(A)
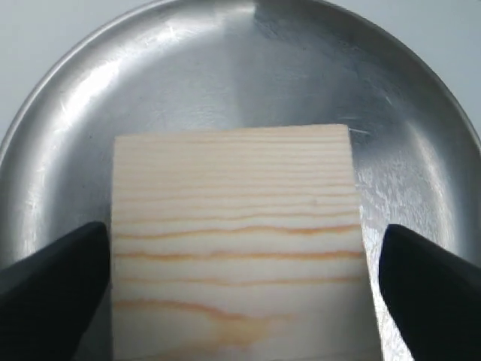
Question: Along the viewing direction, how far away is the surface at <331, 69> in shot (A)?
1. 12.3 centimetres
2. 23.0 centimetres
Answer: 2

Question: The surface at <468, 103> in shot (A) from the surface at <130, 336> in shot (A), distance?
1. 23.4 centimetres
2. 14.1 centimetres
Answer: 1

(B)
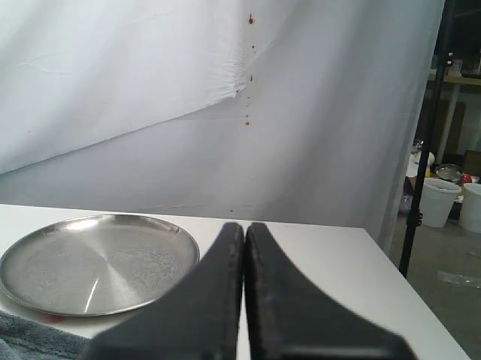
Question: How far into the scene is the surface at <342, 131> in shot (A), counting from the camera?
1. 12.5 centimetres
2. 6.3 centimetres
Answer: 1

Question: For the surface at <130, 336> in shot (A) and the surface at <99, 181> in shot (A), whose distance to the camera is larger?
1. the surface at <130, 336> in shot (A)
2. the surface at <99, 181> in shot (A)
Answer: 2

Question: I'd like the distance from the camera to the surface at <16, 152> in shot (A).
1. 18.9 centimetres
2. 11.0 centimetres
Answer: 1

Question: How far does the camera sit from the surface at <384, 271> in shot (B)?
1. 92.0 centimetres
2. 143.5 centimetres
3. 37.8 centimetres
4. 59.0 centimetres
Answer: 4

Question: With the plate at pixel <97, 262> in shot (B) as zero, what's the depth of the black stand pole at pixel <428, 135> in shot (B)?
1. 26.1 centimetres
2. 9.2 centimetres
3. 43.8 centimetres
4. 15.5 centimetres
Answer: 3

